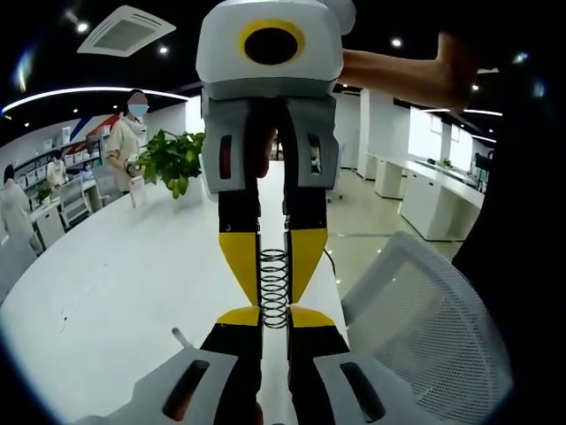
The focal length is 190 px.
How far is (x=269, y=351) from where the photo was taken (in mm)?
228

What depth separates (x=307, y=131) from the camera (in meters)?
0.101

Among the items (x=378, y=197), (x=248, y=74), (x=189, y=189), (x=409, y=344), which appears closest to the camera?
(x=248, y=74)

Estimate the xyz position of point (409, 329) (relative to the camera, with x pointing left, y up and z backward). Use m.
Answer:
(-0.193, -0.161, -0.192)

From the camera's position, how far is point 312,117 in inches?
3.95

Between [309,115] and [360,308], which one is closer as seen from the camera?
[309,115]

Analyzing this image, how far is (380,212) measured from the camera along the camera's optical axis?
2.735 meters

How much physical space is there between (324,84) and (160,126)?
22.773 ft

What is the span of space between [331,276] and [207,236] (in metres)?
0.357

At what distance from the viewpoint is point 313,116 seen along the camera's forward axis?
3.95 inches

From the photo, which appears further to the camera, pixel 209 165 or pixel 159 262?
pixel 159 262

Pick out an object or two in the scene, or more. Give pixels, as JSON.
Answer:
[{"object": "white mesh chair", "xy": [424, 320]}]

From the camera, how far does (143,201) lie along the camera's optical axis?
0.751 m

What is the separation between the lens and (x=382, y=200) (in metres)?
3.260

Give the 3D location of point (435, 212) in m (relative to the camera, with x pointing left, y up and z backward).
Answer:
(-1.922, 0.109, -1.697)

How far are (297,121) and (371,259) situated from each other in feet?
6.194

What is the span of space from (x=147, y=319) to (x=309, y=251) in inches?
13.42

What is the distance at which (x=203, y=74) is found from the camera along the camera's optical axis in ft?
0.229
